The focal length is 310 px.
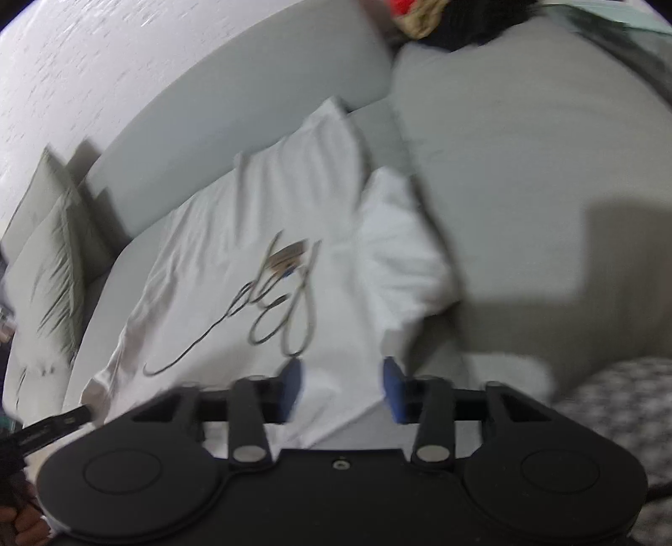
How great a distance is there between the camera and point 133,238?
0.737 m

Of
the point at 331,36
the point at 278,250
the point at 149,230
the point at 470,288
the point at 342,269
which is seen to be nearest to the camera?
the point at 470,288

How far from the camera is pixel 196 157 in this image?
1.926ft

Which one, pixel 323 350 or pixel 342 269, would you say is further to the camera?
pixel 342 269

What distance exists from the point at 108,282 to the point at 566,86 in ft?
3.036

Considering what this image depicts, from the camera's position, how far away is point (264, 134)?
0.541m

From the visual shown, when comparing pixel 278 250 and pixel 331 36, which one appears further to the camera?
pixel 331 36

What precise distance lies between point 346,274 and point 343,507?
228 millimetres

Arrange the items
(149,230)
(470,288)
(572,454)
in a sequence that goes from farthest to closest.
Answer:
(149,230)
(470,288)
(572,454)

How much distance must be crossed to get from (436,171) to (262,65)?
0.414 m

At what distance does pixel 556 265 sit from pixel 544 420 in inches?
4.91

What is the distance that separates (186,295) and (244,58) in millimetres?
431

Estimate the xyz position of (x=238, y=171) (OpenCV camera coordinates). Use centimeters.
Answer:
(-17.2, -18.1, 52.3)

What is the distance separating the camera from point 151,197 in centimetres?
65.8

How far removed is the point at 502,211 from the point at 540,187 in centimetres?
3.3

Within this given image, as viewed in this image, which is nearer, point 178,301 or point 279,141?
point 178,301

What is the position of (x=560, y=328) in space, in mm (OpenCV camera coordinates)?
(126, 29, 143)

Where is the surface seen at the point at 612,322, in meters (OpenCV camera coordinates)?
(0.146, 0.023, 0.118)

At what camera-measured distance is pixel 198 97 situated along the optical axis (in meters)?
0.516

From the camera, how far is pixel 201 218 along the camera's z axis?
0.510 m

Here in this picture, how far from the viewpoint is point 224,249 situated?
409 mm

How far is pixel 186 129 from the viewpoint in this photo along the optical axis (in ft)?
1.825

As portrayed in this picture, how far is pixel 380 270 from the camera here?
0.248 m
